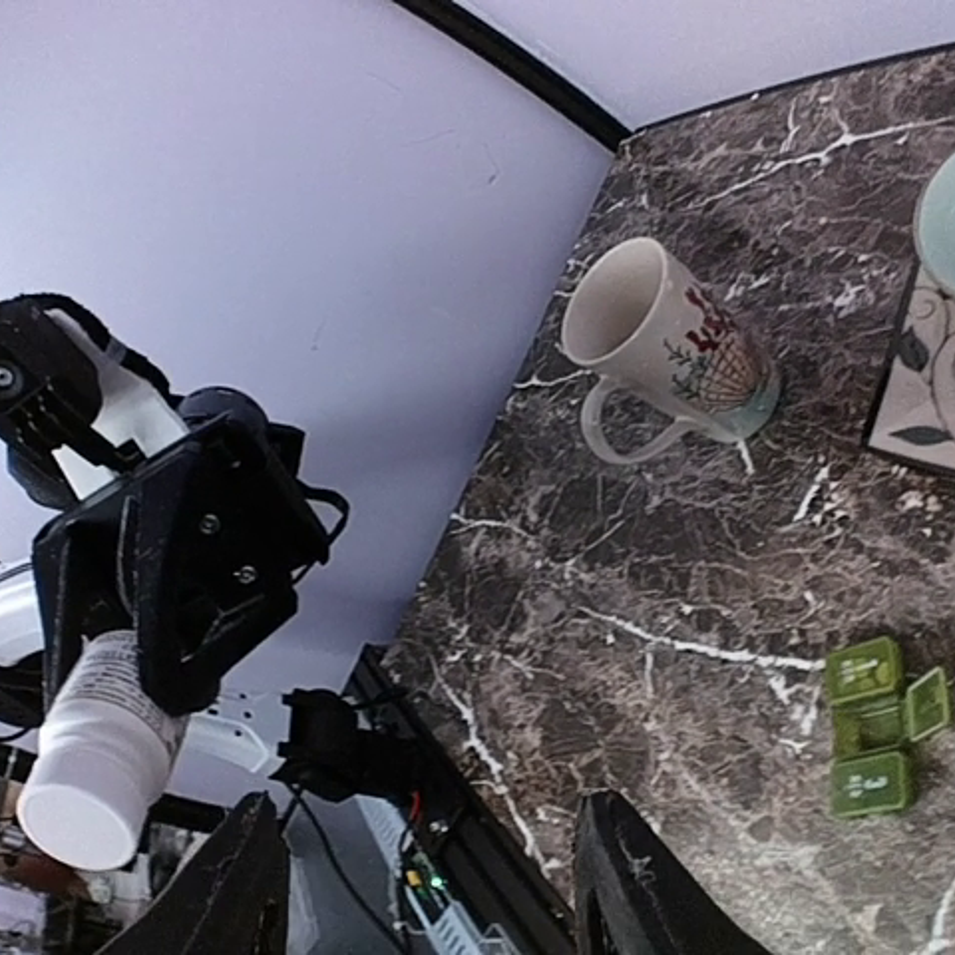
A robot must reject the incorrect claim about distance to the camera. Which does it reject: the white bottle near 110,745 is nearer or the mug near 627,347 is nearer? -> The mug is nearer
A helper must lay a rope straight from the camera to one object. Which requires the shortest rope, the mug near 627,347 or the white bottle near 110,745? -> The white bottle
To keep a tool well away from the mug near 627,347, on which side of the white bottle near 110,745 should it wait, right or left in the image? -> Left
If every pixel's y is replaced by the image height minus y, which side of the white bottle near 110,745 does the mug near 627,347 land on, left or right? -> Right
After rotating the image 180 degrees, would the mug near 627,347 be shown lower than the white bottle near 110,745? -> Yes
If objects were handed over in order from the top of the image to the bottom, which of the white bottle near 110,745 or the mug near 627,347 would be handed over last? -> The white bottle
